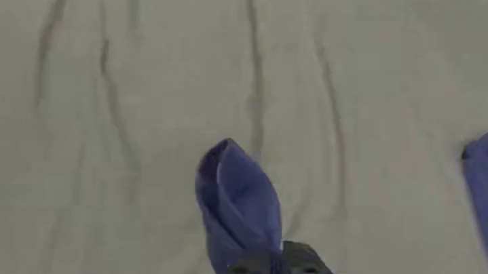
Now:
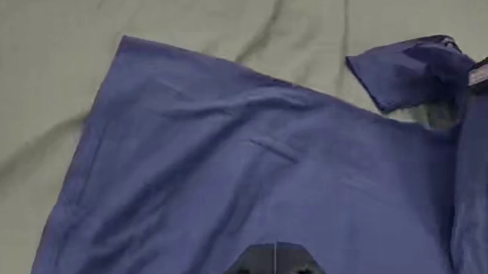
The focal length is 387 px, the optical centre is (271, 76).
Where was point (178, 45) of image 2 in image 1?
out of view
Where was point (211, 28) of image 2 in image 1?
[180, 250]
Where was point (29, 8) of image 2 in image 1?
out of view
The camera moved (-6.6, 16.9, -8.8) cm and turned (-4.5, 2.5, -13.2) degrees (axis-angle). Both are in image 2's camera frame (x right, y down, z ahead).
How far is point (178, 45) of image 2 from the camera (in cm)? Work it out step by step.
Match in image 1: out of view, so can't triangulate
Estimated depth ≈ 39.8 cm
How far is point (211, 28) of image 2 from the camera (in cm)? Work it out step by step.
Match in image 1: (180, 250)
Lens distortion: too large to triangulate
Estimated depth ≈ 43.3 cm
